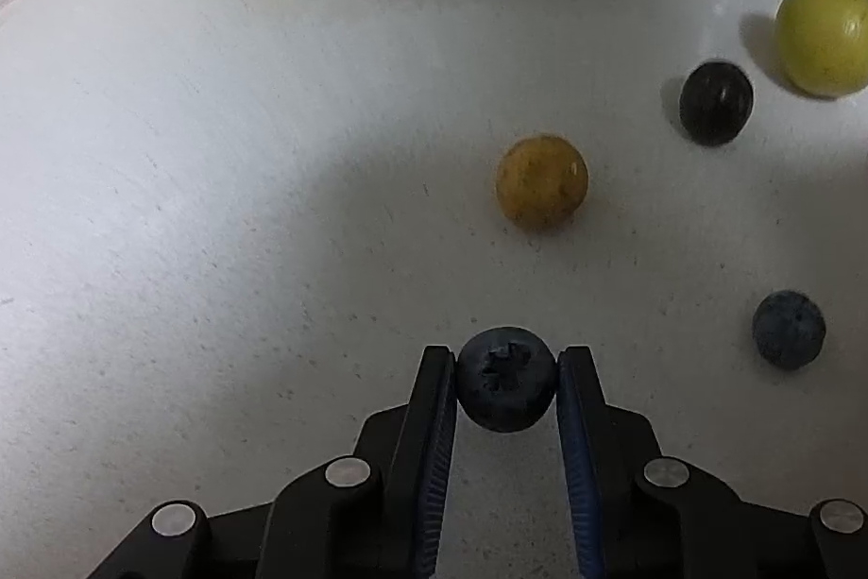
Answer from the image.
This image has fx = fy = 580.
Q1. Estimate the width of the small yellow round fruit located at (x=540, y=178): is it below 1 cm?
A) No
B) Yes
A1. A

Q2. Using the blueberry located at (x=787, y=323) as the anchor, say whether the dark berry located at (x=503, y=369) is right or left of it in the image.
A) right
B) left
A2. B

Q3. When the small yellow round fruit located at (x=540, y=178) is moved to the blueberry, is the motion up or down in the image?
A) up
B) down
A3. B

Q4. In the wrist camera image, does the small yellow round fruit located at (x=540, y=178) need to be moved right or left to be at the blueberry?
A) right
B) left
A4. A

